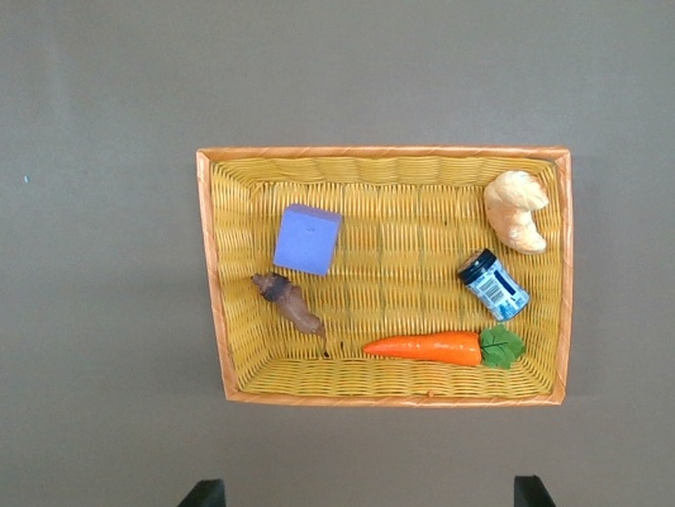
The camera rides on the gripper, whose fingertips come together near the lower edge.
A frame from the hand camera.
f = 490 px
delta to the purple block (gripper frame): Left 0.090 m, then up 0.090 m, then forward 0.376 m
